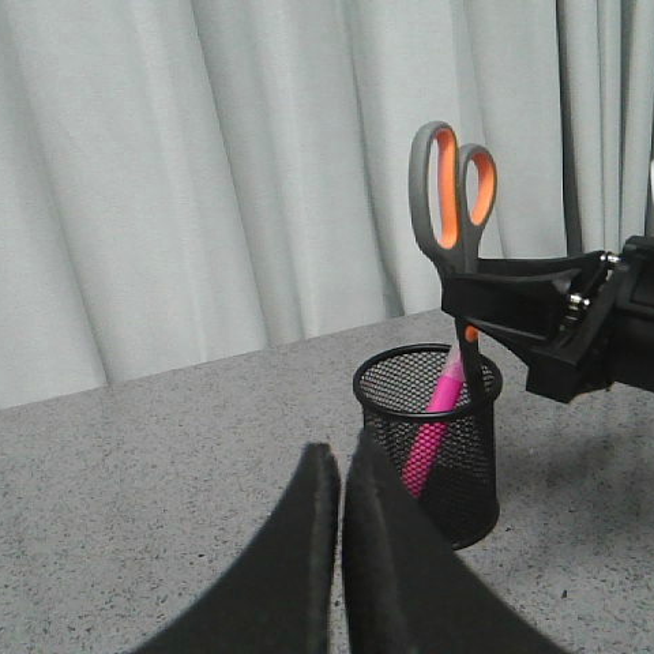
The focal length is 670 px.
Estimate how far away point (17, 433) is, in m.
0.575
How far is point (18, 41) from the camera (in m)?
0.551
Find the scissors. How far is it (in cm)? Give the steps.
Position in the image: (453, 251)
Edges: (453, 130), (453, 273)
Size in the image = 273 − 130 = 143 px
Physical size ≈ 7.1 cm
Depth = focal length × physical size / size in the image = 670 × 7.1 / 143 = 33.3 cm
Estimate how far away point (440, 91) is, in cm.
64.6
